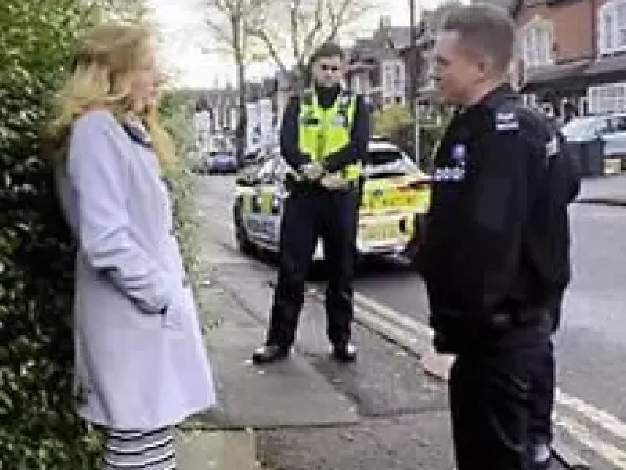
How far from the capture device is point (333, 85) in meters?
7.58

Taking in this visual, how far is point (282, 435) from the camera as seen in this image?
229 inches

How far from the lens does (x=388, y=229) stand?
41.5 ft

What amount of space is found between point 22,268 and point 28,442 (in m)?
0.52

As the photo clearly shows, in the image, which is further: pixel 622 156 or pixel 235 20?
pixel 235 20

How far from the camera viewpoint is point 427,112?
52.7 meters

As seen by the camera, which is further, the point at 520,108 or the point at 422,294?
the point at 422,294

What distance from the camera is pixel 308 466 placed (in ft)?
17.5

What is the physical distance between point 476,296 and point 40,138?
1.40 meters

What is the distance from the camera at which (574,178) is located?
387cm

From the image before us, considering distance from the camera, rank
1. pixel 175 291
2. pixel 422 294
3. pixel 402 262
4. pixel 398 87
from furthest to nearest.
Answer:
pixel 398 87 > pixel 402 262 > pixel 422 294 > pixel 175 291

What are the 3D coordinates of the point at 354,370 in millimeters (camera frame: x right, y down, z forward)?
(270, 908, 7507)

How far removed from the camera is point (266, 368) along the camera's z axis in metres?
7.26

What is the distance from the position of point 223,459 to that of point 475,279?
82.9 inches

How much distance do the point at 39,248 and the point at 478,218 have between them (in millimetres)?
1330

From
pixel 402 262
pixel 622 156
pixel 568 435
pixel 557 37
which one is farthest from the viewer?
pixel 557 37

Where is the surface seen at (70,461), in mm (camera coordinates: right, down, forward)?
(-778, 728, 3478)

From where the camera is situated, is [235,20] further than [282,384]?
Yes

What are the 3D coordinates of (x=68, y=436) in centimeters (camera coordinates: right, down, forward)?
(-78, 65, 348)

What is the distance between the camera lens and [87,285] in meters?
3.16

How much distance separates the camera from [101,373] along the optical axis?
3.13 metres

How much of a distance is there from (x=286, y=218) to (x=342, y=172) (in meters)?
0.48

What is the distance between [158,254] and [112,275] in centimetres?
18
